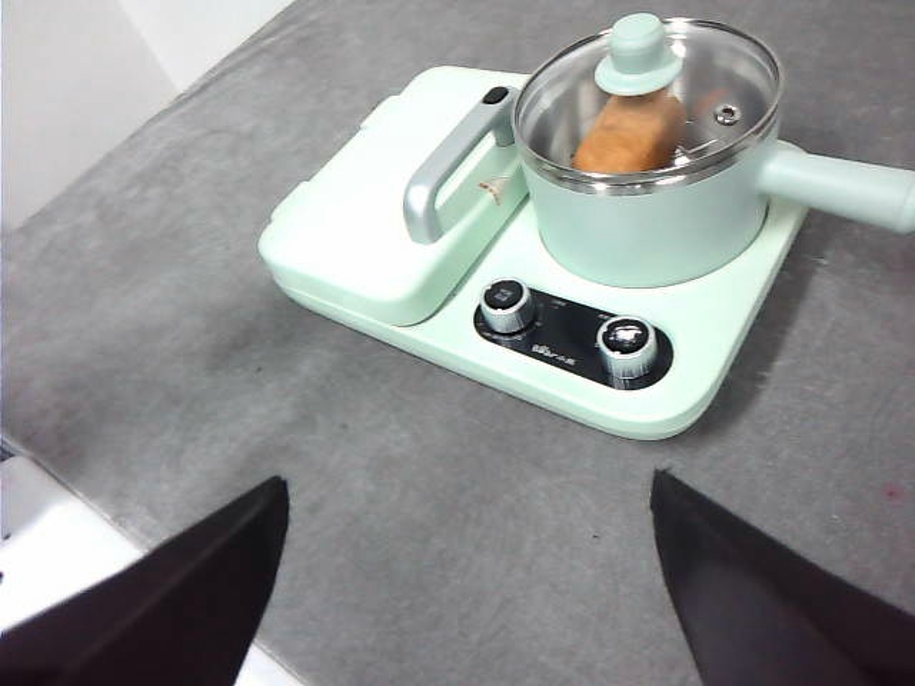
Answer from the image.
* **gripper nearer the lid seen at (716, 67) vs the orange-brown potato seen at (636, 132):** orange-brown potato
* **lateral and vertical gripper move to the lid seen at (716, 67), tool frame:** right: 15.4 cm / up: 8.5 cm
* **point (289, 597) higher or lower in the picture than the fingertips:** lower
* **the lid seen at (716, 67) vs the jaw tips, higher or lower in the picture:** higher
